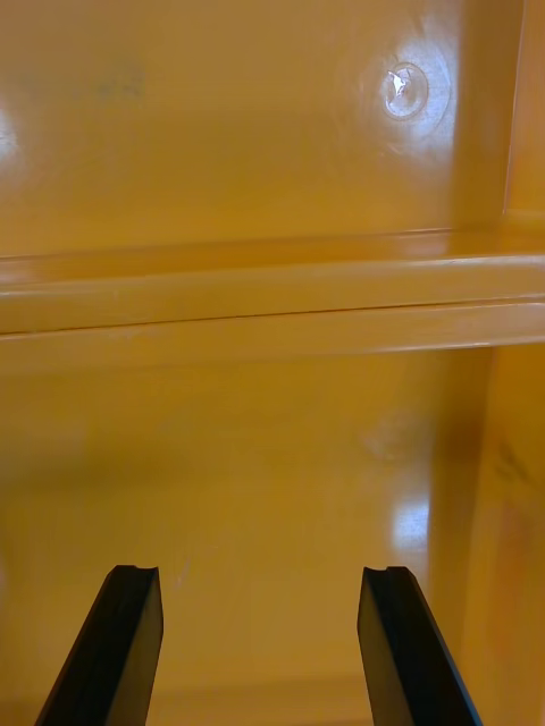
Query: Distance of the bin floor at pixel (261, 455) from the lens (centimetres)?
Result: It's about 23.0 cm away.
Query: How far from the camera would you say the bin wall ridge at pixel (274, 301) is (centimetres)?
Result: 14.1 cm from the camera.
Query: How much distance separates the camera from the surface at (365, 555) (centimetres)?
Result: It's about 25.4 cm away.
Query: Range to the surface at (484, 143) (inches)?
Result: 7.5 in.
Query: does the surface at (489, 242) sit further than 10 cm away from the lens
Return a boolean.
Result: True
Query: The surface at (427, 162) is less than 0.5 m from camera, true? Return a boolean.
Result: True
